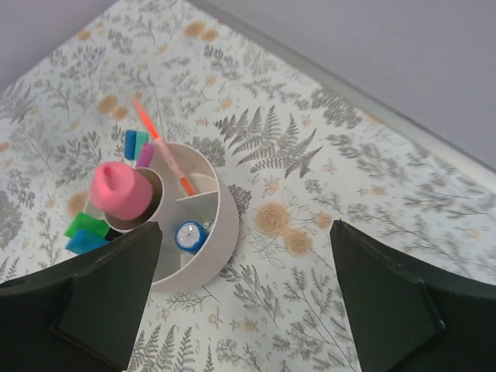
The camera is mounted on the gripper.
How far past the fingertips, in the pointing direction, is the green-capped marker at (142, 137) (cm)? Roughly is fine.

Approximately 16 cm

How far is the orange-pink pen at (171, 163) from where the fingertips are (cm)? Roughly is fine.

Approximately 20 cm

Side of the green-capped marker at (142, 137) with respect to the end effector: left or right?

Left

